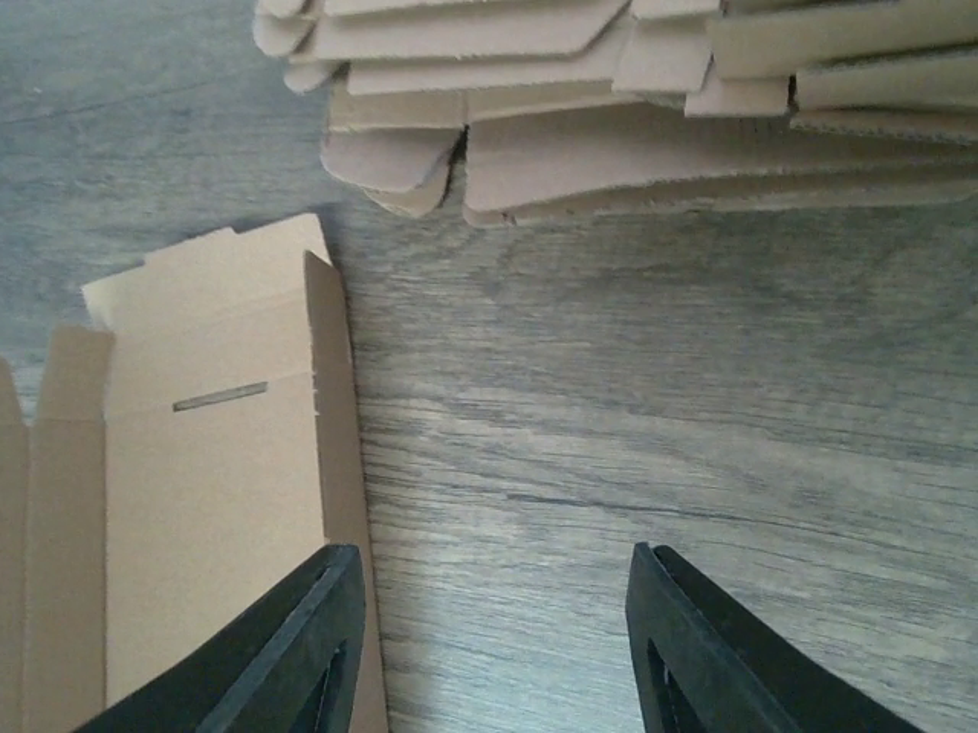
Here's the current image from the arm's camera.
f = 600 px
### Starting at the gripper's fingertips, how far do you go along each camera axis (x right, y down, z forward) to get to the cardboard strip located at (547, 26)? Answer in cm as x, y, z.
[1.8, -14.5, 9.7]

